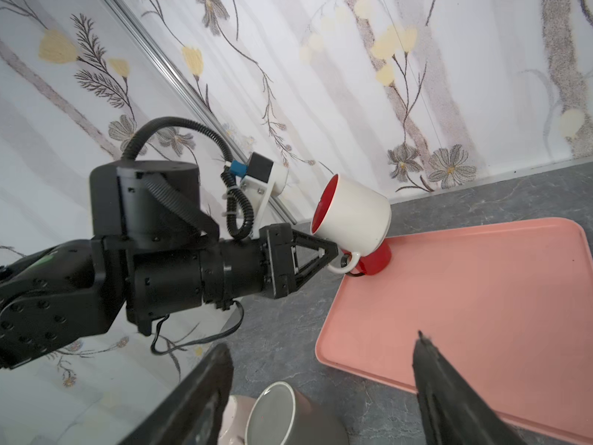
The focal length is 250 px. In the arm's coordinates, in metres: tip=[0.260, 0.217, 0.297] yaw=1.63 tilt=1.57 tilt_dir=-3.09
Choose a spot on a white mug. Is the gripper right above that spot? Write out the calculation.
White mug: pixel (352, 215)
Where the gripper would land: below the image
Offset right in the image ≈ 0.008 m
Offset up in the image ≈ 0.198 m
Image right, in the arm's axes = (cos(yaw), sin(yaw)) = (cos(1.63), sin(1.63)) = (-0.059, 0.998)
Image up, in the arm's axes = (-sin(yaw), cos(yaw)) = (-0.998, -0.059)
Move = offset right × image right + offset up × image up = 0.008 × (-0.059, 0.998) + 0.198 × (-0.998, -0.059) = (-0.198, -0.004) m
New position = tip + move = (0.260, 0.217) + (-0.198, -0.004) = (0.062, 0.213) m
Length of the move = √((-0.198)² + (-0.004)²) = 0.198 m
Lined up (within 0.02 m)? 0.198 ≥ 0.02, so no
